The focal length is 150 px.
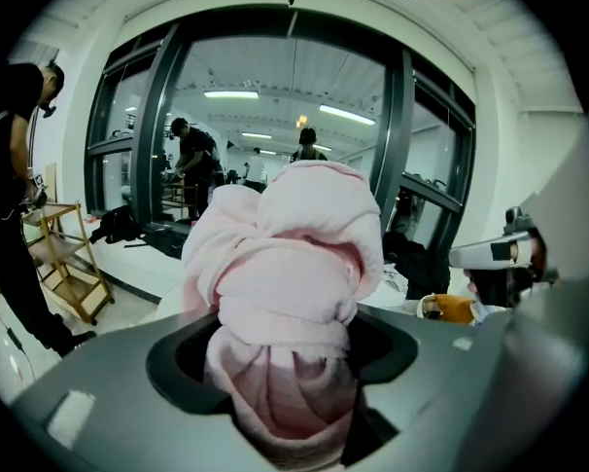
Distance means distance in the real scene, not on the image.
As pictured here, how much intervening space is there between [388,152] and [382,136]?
16.6cm

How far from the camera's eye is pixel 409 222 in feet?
4.761

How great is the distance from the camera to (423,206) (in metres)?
1.374

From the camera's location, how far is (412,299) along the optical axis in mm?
730

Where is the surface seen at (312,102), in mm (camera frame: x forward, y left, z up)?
(2469, -396, 2815)

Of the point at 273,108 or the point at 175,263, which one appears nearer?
the point at 175,263

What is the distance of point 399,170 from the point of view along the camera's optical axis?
2.436 feet

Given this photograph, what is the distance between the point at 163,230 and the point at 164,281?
1.359 feet

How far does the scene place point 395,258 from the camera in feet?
3.478

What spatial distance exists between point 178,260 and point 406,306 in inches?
54.83

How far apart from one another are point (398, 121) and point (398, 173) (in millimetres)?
350

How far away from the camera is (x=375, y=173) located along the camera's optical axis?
910 millimetres

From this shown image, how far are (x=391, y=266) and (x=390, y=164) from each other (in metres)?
0.687

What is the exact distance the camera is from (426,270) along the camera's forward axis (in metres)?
0.771

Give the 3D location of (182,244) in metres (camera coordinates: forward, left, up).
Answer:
(0.714, 0.641, -0.049)

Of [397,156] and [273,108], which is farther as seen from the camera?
[273,108]

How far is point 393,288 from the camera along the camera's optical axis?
80.9 centimetres

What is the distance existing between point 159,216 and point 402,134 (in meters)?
1.815

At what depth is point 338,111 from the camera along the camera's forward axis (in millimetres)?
2298

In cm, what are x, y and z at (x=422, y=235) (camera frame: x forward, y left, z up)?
(134.7, -142.6, 1.4)
